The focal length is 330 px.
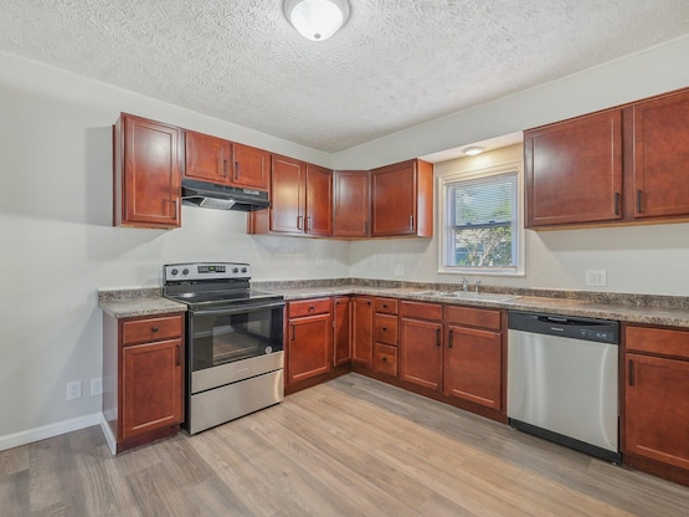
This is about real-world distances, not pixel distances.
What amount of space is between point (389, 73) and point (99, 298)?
2821mm

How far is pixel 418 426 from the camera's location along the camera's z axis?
2.57 meters

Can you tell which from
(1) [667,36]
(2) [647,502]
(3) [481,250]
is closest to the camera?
(2) [647,502]

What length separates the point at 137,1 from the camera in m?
1.82

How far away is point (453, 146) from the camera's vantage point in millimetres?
3268

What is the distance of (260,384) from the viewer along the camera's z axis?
283 centimetres

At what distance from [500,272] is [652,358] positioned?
1.31 meters

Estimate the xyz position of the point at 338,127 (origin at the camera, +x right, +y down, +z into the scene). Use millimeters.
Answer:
(-65, -1416, 3597)

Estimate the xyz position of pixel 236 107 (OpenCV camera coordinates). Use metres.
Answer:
(-1.00, -1.40, 3.10)

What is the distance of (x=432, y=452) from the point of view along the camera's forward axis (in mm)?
2223

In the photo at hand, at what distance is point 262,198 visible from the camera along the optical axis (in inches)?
125

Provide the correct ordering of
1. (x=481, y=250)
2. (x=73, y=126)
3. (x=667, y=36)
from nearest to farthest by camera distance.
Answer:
(x=667, y=36)
(x=73, y=126)
(x=481, y=250)

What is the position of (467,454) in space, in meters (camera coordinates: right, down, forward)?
(0.81, 1.29, 2.21)

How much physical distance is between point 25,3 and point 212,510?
114 inches

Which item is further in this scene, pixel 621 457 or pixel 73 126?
pixel 73 126

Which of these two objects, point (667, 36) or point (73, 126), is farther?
point (73, 126)

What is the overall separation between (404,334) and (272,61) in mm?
2530

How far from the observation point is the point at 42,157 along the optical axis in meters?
2.42

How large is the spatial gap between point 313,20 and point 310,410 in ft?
9.15

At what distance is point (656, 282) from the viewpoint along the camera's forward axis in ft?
7.49

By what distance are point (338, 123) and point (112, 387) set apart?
300 centimetres

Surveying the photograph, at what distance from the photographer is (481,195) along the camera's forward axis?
3317mm

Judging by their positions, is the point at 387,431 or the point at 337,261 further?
the point at 337,261
